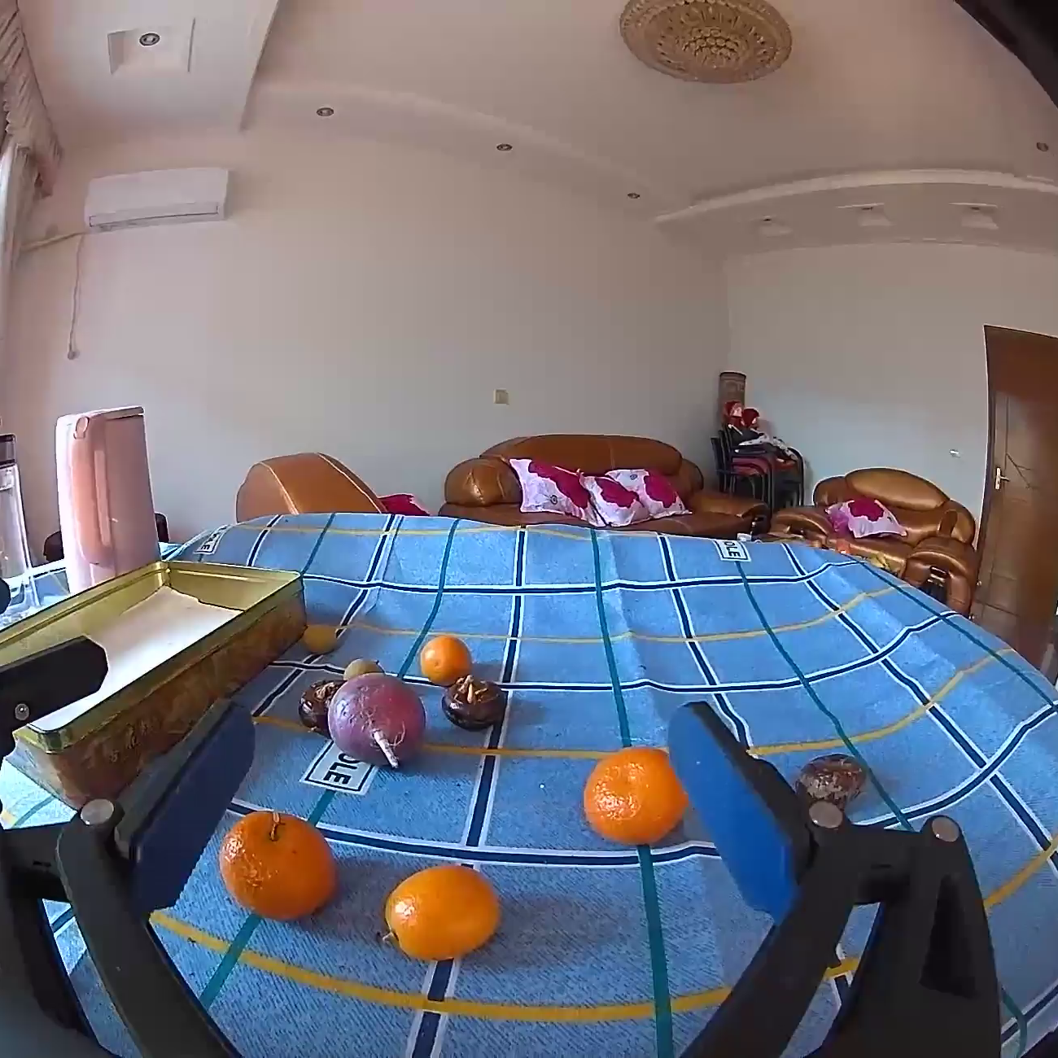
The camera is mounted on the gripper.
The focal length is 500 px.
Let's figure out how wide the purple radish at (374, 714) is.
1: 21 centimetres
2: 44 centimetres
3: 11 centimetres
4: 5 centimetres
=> 4
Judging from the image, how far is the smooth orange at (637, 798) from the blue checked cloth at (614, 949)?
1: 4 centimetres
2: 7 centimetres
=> 2
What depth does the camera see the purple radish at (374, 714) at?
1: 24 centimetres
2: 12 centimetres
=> 1
